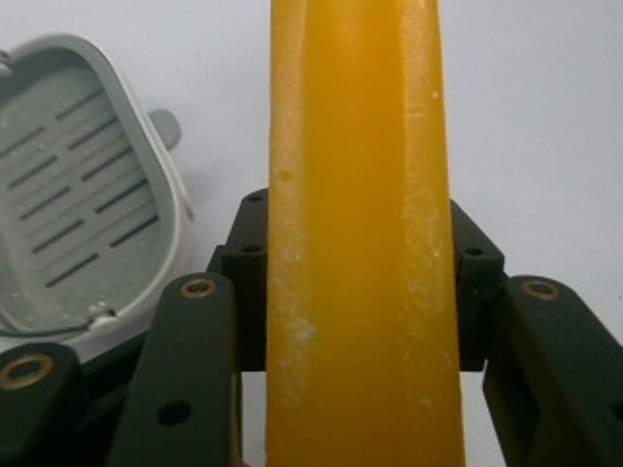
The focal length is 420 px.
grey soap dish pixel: <51, 183>
